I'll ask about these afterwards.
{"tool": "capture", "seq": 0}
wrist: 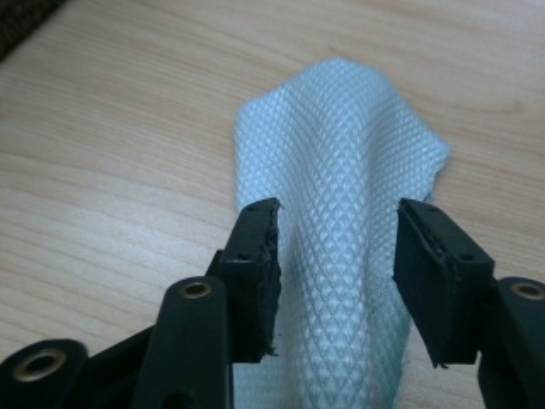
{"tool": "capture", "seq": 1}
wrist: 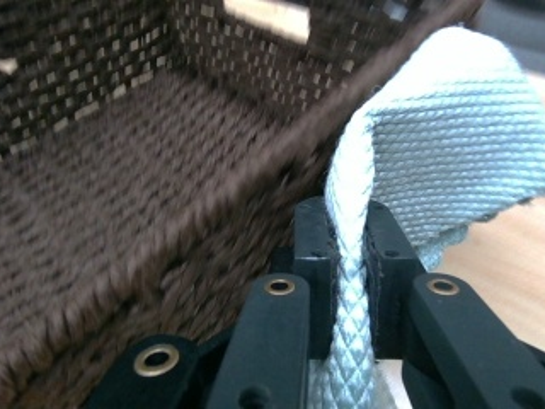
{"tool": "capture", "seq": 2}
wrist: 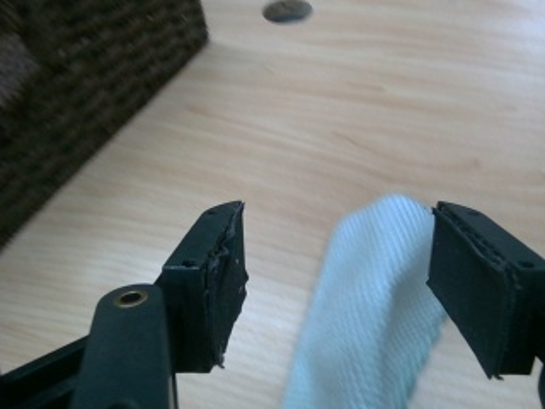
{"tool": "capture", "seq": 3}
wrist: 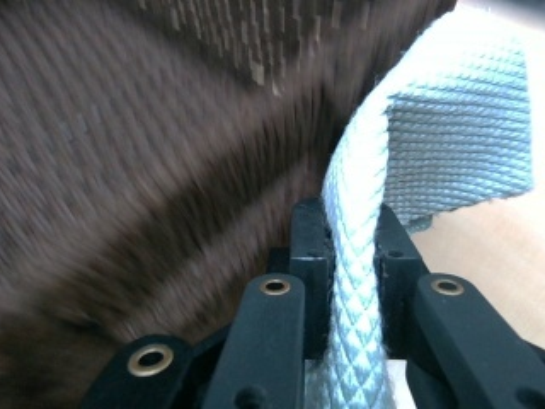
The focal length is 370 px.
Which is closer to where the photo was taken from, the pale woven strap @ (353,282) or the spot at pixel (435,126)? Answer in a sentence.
That would be the pale woven strap @ (353,282).
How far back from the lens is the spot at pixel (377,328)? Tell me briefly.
Estimated at 7.5 centimetres.
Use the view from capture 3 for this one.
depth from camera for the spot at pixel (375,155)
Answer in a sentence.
Its depth is about 8.6 centimetres.
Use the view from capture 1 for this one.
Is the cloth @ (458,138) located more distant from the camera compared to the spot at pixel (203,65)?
Nope.
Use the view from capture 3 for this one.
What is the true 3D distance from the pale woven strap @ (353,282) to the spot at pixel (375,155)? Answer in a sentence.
I get 3.0 centimetres.
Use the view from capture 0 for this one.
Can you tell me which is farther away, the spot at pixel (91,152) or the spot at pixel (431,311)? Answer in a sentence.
The spot at pixel (91,152) sits farther back.
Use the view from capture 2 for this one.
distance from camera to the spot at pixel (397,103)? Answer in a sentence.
It's about 27.3 centimetres away.
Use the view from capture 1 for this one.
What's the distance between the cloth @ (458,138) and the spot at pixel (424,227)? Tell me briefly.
Straight line: 4.2 centimetres.
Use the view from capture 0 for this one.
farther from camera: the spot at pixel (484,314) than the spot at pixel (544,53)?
Nope.
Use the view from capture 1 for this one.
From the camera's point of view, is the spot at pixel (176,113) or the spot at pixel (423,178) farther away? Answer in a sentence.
The spot at pixel (176,113) lies farther out.
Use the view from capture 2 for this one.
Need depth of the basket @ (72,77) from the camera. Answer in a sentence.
It's about 24.4 centimetres away.
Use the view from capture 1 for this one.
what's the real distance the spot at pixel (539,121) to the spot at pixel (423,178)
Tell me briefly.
roughly 3.5 centimetres
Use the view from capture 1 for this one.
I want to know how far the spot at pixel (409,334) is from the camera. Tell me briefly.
7.2 centimetres or so.
